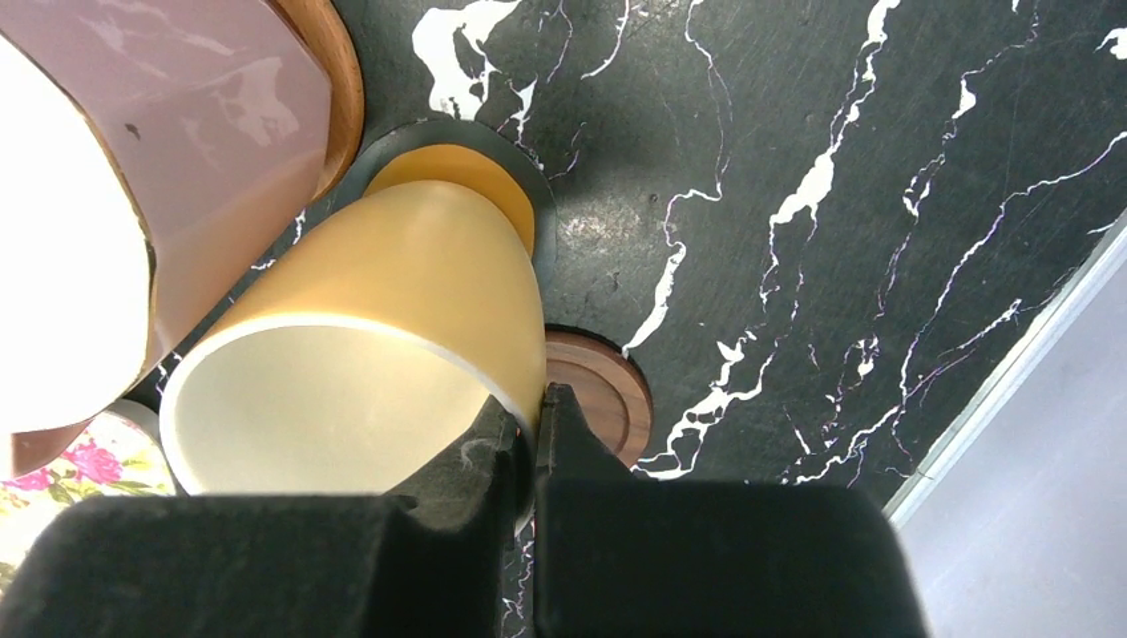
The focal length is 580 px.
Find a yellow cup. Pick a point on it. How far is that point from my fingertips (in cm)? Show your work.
Where the fingertips would meet: pixel (534, 393), depth: about 14.9 cm
Yellow cup: pixel (346, 371), depth: about 16.2 cm
Ahead = object depth - fingertip depth = 16.2 - 14.9 = 1.3 cm
Right of the fingertips: about -5.4 cm
Down from the fingertips: about -0.4 cm
Straight-line distance = sqrt(ahead^2 + right^2 + down^2) = sqrt(1.3^2 + (-5.4)^2 + (-0.4)^2) = 5.6 cm
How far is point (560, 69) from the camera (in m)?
0.180
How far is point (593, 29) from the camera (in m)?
0.174
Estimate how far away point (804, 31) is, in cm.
17.4
